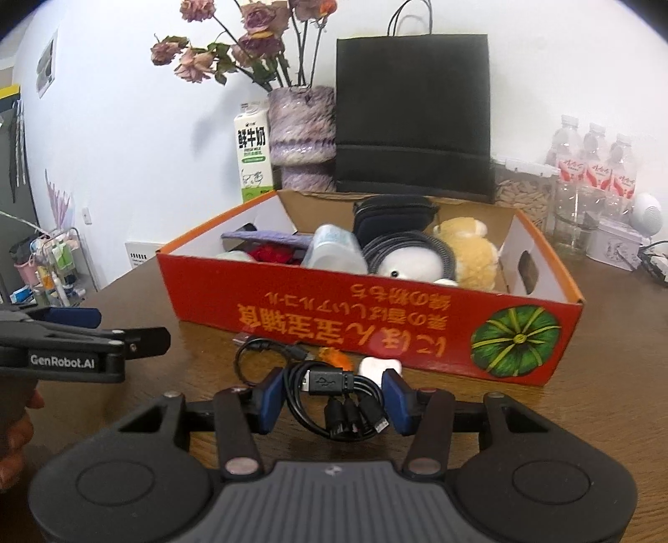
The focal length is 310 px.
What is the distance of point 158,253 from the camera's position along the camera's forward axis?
23.8 cm

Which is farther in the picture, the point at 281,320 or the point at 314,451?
the point at 281,320

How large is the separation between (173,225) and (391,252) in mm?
883

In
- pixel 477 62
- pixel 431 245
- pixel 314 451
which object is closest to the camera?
pixel 314 451

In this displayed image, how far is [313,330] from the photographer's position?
221 millimetres

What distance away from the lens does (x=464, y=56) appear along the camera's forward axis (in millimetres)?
321

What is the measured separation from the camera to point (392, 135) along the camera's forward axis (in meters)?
0.44

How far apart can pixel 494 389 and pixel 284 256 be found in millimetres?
219

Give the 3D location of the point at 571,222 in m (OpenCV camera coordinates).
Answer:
(0.362, -0.122, 0.363)

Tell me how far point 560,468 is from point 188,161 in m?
0.96

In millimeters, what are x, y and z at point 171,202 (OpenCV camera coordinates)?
(-521, -318, 859)

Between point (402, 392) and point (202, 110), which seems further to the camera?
point (202, 110)

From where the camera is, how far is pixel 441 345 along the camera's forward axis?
191mm

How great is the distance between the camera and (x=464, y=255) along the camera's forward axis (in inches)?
9.98

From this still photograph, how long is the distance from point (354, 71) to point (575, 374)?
0.51 m

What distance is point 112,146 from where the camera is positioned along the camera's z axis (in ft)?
2.77

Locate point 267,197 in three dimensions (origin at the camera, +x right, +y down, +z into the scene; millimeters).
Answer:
(-92, -142, 399)

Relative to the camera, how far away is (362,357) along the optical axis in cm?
22.2

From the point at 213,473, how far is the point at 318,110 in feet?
1.81

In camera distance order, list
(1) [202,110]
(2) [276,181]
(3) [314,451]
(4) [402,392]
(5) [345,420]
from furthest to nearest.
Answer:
(1) [202,110]
(2) [276,181]
(3) [314,451]
(5) [345,420]
(4) [402,392]

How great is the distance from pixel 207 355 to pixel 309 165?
414mm

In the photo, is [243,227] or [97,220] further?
[97,220]

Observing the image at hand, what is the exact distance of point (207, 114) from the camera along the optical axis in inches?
25.89
